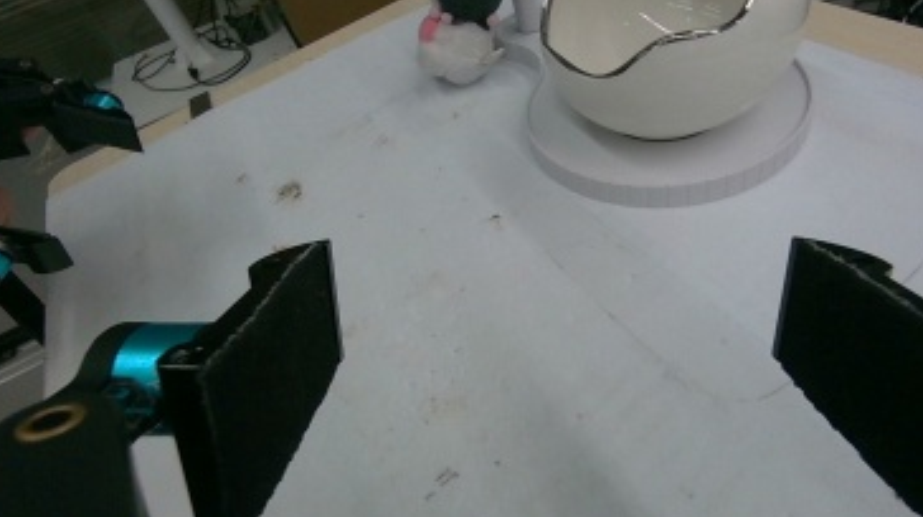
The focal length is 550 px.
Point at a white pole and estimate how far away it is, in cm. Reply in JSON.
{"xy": [196, 57], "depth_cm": 187.7}
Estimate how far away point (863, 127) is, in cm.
29.4
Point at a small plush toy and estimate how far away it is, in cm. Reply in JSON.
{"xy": [460, 51], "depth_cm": 39.0}
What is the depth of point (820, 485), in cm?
18.5
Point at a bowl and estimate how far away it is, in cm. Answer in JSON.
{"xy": [650, 69], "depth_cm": 24.6}
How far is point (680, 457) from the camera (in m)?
0.201
